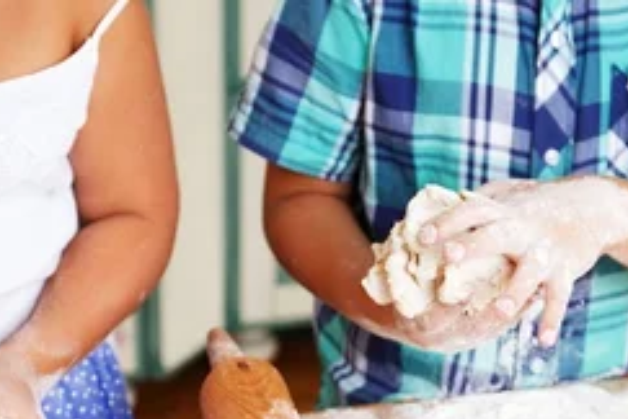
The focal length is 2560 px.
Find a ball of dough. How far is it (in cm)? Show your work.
Location: (427, 265)
Edge pixels: (378, 244), (502, 290)
Apparent span = sqrt((502 - 378)**2 + (290 - 244)**2) = 132 px
True span ~ 8.0 cm
Distance from the camera = focal length * true span / apparent span = 2560 * 8.0 / 132 = 155.2 cm
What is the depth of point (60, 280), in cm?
175.0
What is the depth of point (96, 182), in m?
1.768
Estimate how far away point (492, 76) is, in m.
1.737
